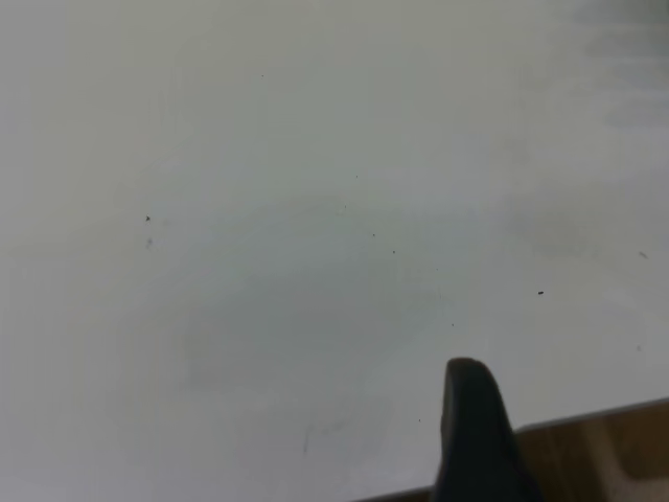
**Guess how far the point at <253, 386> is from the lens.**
0.404 m

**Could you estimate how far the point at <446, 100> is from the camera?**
0.474 m

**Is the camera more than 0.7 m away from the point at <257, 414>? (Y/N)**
N

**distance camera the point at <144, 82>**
0.473 m

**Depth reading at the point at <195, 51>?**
0.485 m

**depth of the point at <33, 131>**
0.449 m

